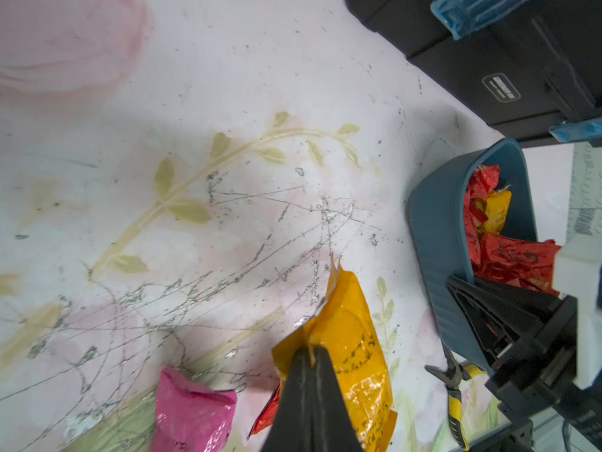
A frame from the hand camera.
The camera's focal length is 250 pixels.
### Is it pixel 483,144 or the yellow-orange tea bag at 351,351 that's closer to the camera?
The closer one is the yellow-orange tea bag at 351,351.

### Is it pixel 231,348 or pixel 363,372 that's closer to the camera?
The closer one is pixel 363,372.

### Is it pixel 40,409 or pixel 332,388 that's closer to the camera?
The closer one is pixel 332,388.

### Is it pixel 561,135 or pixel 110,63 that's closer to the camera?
The closer one is pixel 110,63.

